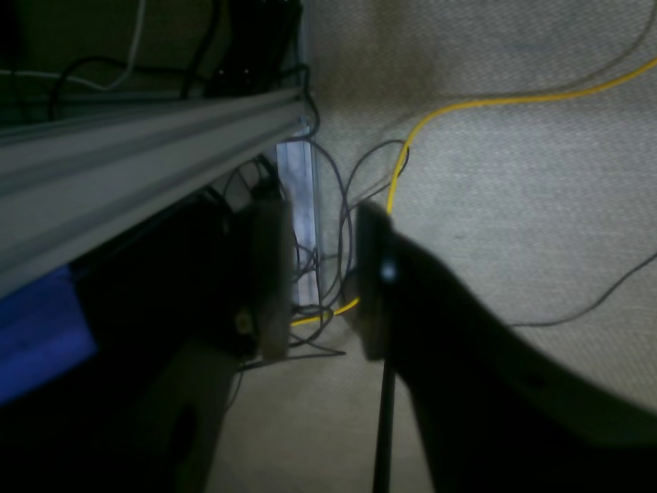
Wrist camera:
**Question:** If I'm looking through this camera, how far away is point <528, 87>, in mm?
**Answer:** ~560 millimeters

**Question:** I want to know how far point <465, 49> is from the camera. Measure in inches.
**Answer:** ~21.9 inches

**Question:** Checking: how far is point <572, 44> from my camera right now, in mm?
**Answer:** ~526 millimeters

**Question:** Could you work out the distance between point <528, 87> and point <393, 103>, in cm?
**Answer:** ~19.8 centimeters

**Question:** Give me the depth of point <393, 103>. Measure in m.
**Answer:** ~0.609 meters

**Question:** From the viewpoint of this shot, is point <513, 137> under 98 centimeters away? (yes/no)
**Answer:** Yes

